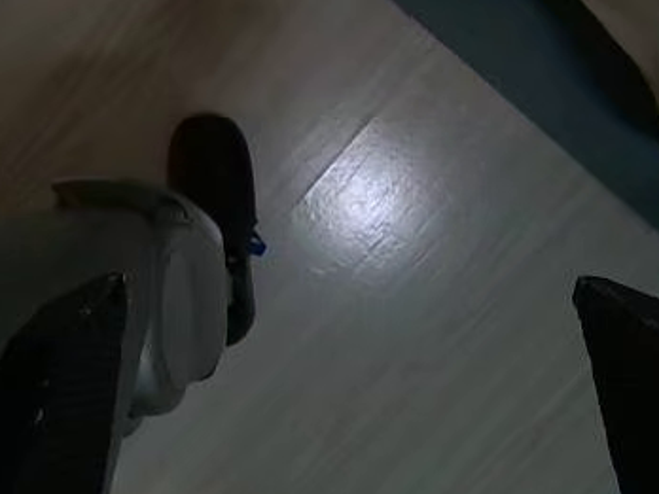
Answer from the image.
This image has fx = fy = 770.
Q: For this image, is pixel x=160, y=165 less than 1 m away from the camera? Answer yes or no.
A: yes
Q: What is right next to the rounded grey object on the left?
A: A long dark object with a small blue part is right next to it.
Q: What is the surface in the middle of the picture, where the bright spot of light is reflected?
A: It is a floor with a wood-plank look.
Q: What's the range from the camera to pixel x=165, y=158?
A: 0.620 m
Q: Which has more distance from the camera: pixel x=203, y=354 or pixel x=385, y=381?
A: pixel x=385, y=381
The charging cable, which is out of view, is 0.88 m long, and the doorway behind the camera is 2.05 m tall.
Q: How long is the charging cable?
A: 0.88 m
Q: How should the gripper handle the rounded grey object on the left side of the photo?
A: Approach it slowly and close the jaws gently, since the dim light makes its edges hard to see.
